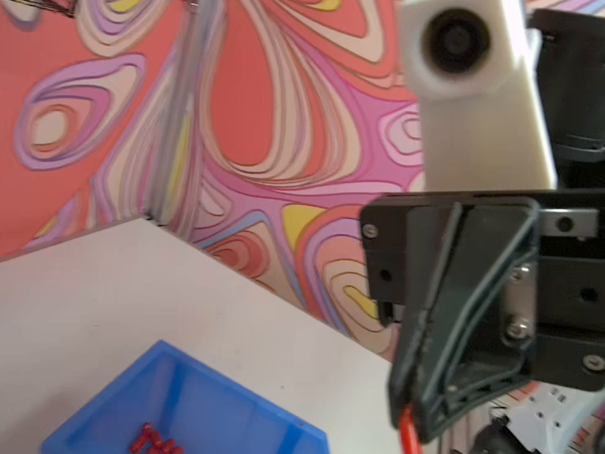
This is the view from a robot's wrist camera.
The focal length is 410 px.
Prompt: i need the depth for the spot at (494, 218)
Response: It's roughly 14.6 cm from the lens.

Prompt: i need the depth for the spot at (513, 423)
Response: It's roughly 45.6 cm from the lens.

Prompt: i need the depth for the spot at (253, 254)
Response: It's roughly 91.4 cm from the lens.

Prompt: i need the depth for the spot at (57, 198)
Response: It's roughly 72.9 cm from the lens.

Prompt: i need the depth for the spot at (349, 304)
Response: It's roughly 85.4 cm from the lens.

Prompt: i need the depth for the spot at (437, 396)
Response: It's roughly 11.3 cm from the lens.

